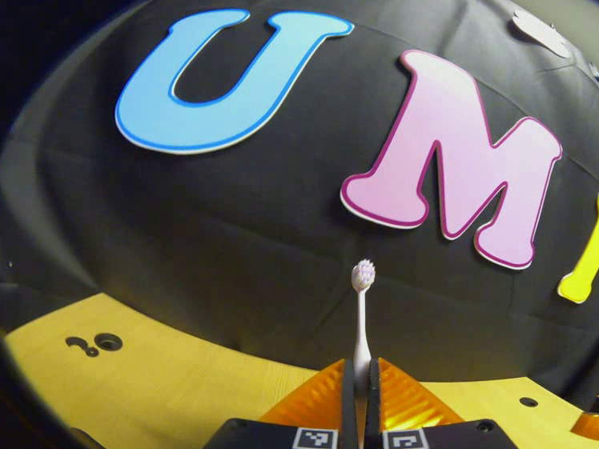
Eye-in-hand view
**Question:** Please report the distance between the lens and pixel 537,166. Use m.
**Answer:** 0.286 meters from the camera.

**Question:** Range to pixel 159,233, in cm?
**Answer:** Somewhere near 34.4 centimeters.

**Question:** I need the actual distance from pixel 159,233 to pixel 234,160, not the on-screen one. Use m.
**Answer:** I'd say 0.163 meters.

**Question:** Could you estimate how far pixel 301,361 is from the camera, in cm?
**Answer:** Pixel 301,361 sits about 37.1 centimeters away.

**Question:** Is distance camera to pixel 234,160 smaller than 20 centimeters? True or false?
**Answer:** false

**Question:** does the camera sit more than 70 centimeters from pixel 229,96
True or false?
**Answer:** false

